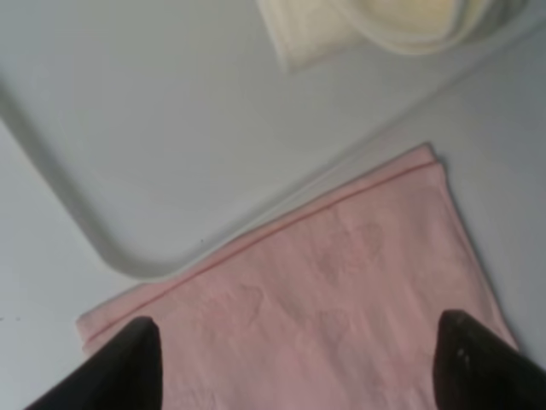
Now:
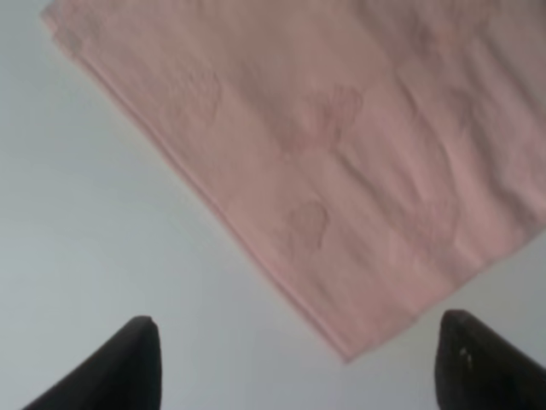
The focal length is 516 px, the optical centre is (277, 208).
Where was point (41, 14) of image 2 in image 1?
[77, 321]
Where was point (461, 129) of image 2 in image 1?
out of view
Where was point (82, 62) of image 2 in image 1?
hidden
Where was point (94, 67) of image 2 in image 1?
hidden
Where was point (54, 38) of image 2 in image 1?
[83, 344]
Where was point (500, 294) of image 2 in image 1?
out of view
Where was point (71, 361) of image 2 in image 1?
out of view
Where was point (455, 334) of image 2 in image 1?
on the gripper
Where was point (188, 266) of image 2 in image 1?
out of view
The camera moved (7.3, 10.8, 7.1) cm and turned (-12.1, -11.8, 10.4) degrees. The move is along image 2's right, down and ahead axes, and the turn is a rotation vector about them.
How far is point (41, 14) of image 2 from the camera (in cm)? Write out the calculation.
Same point in image 1: (77, 321)
Lens distortion: small
With the camera's turn undone = (77, 321) rotated by (12.1, 11.8, -10.4) degrees = (207, 230)
Shift in y = 230 - 14 = 216 px
Pixels from centre = 230 - 208 = 22 px
Depth = (focal length · move down - pixels from centre · move ahead) / shift = (516 · 10.8 - 22 · 7.1) / 216 = (5572.8 - 156.2) / 216 = 5416.6 / 216 = 25.1 cm
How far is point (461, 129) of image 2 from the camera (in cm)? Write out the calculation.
Same point in image 1: out of view, so can't triangulate
Estimated depth ≈ 26.2 cm
